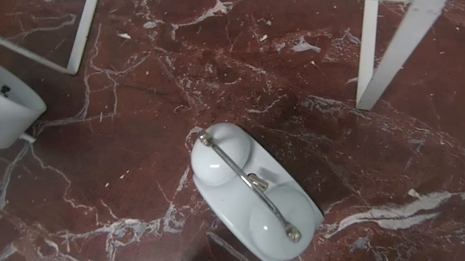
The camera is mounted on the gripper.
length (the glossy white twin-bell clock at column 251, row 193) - 8 centimeters
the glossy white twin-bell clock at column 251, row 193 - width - 4 centimeters
